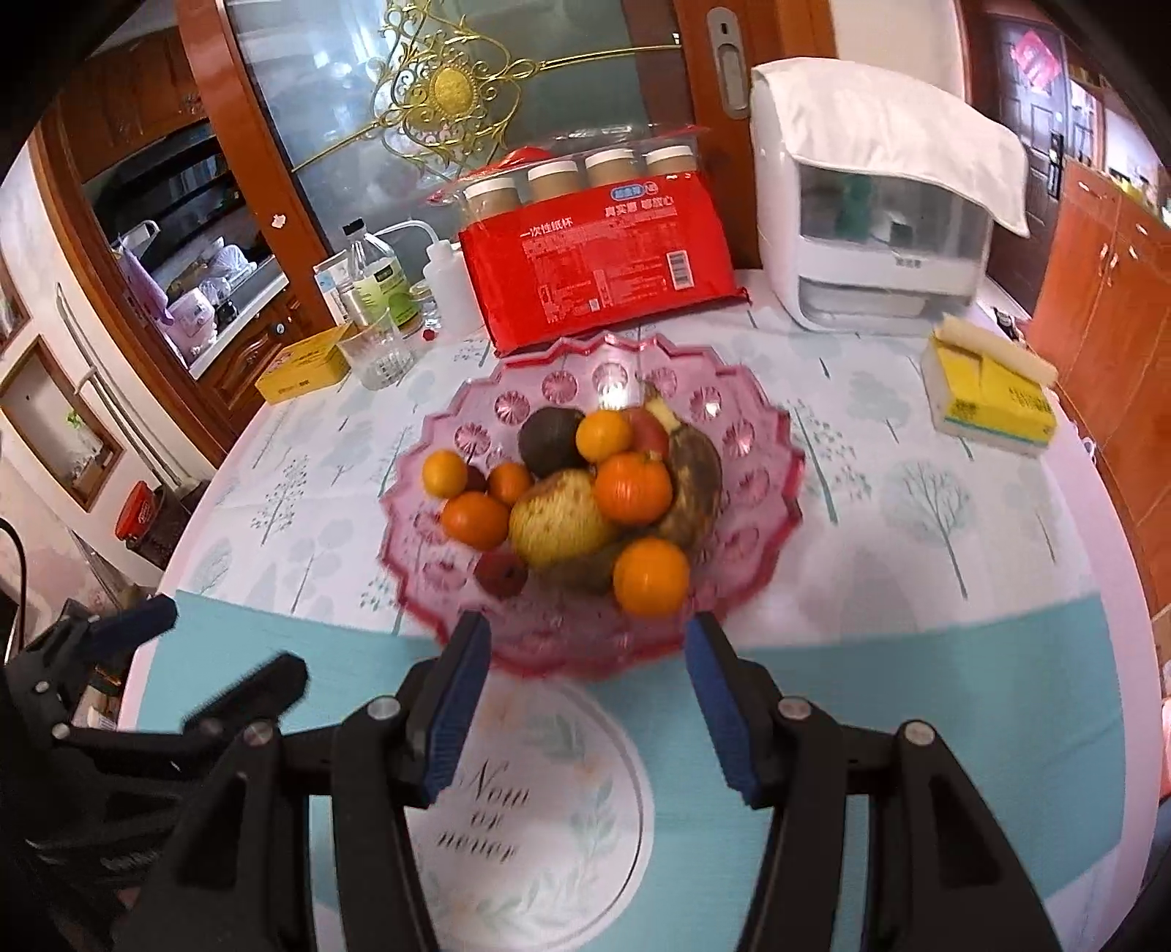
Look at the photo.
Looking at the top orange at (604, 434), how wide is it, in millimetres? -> ~34 mm
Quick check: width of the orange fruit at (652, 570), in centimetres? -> ~3.9 cm
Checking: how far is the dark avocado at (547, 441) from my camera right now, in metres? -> ~0.296 m
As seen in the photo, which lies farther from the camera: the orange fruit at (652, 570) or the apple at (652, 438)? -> The apple
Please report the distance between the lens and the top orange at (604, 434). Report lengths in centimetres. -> ~26.3 cm
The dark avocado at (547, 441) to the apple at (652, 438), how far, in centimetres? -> ~7.0 cm
